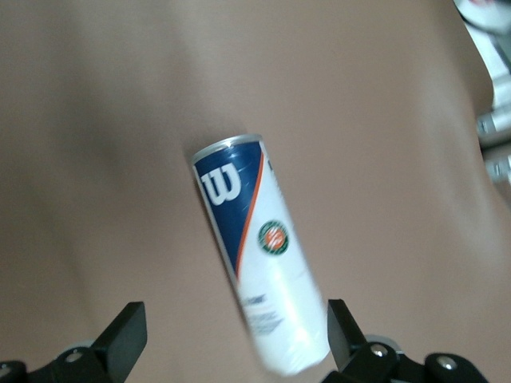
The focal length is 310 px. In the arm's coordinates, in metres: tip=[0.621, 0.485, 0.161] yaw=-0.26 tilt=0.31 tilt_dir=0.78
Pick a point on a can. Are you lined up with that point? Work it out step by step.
Can: pixel (284, 309)
Spot straight below the gripper: (221, 274)
Offset right in the image ≈ 0.050 m
Offset up in the image ≈ -0.025 m
Image right, in the arm's axes = (cos(yaw), sin(yaw)) = (cos(-0.26), sin(-0.26)) = (0.966, -0.257)
Image up, in the arm's axes = (-sin(yaw), cos(yaw)) = (0.257, 0.966)
Move = offset right * image right + offset up * image up = 0.050 * (0.966, -0.257) + (-0.025) * (0.257, 0.966) = (0.042, -0.037) m
Goal = tip + move = (0.621, 0.485) + (0.042, -0.037) = (0.663, 0.448) m
Distance to move = sqrt(0.042^2 + (-0.037)^2) = 0.056 m
Lined up (within 0.02 m)? 0.056 >= 0.02, so no
